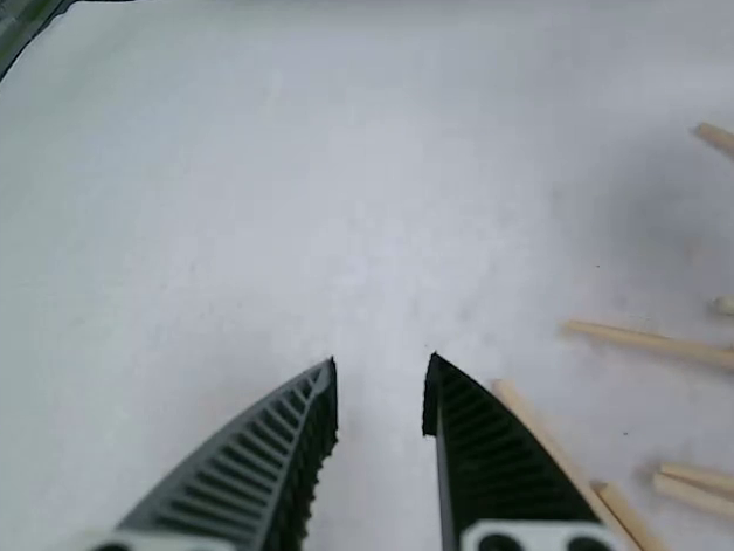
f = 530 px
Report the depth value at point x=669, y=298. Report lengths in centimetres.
Roughly 20.0 centimetres from the viewpoint.
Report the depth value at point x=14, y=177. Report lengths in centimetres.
Roughly 38.5 centimetres from the viewpoint.
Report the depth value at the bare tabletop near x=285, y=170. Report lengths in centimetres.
Roughly 30.1 centimetres from the viewpoint.
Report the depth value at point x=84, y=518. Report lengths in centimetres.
Roughly 22.1 centimetres from the viewpoint.
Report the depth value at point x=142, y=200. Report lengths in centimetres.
Roughly 32.5 centimetres from the viewpoint.
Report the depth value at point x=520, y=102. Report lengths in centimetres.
Roughly 27.6 centimetres from the viewpoint.
